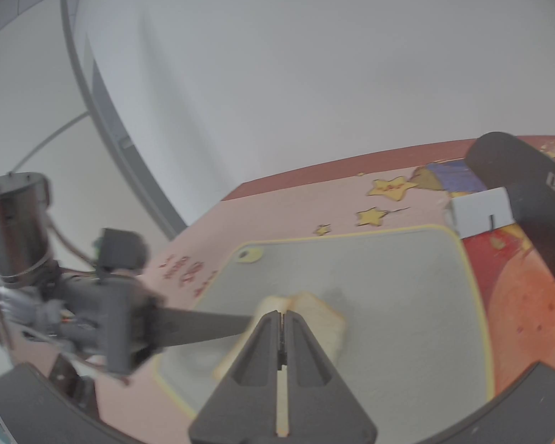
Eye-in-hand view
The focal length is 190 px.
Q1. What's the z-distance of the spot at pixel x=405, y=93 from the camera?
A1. I'd estimate 26.5 cm.

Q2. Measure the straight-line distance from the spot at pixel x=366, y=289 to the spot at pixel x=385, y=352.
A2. I'd say 6.1 cm.

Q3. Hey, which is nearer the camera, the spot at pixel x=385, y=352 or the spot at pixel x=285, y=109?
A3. The spot at pixel x=385, y=352 is nearer.

